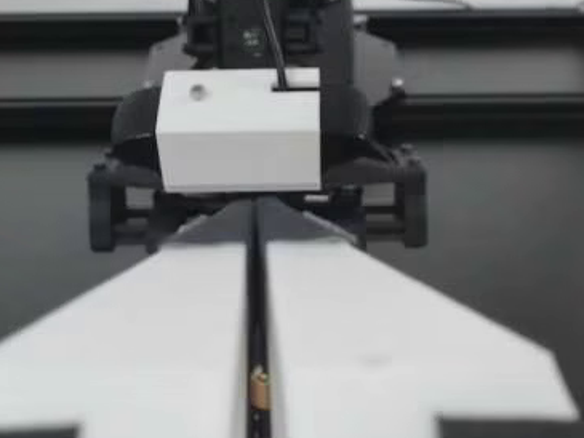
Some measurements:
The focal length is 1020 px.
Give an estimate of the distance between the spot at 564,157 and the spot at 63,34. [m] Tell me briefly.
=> A string stretched from the spot at 564,157 to the spot at 63,34 would measure 0.440 m.
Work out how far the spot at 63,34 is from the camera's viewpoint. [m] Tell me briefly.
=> From the viewpoint of this photo, the spot at 63,34 is 0.879 m away.
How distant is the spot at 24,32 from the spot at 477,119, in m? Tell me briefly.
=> The estimated distance from the spot at 24,32 to the spot at 477,119 is 0.403 m.
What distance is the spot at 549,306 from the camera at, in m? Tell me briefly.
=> The depth of the spot at 549,306 is 0.569 m.
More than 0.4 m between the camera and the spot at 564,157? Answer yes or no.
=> yes
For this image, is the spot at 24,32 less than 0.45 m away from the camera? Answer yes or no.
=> no
